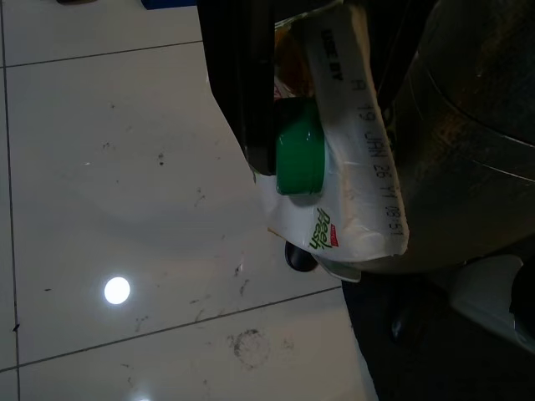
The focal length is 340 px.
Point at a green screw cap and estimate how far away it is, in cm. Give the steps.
Location: (298, 159)
Opposite edges: (300, 98), (300, 194)
Size in pixels = 194 - 98 = 96 px
Real size: about 2.5 cm
Distance = focal length * real size / size in pixels = 340 * 2.5 / 96 = 8.9 cm
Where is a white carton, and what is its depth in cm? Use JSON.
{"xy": [351, 191], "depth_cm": 8.5}
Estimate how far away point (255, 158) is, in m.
0.092
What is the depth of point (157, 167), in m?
0.640
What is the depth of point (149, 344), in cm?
55.6
